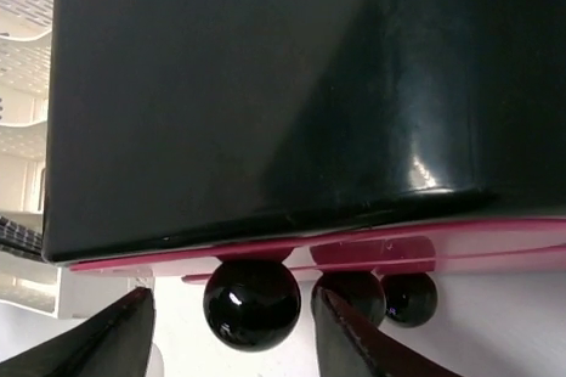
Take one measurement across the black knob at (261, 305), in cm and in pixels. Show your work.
Physical span ≈ 2.9 cm
Opposite edges: (203, 305), (299, 305)
Span in the image = 299 − 203 = 96 px
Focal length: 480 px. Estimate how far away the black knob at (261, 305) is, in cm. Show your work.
Distance from the camera = focal length × physical span ÷ span in the image = 480 × 2.9 ÷ 96 = 14.5 cm
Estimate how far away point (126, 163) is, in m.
0.145
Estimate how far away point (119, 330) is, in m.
0.111
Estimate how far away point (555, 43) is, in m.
0.081
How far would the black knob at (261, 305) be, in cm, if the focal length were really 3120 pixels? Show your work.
Distance from the camera = focal length × physical span ÷ span in the image = 3120 × 2.9 ÷ 96 = 94.2 cm
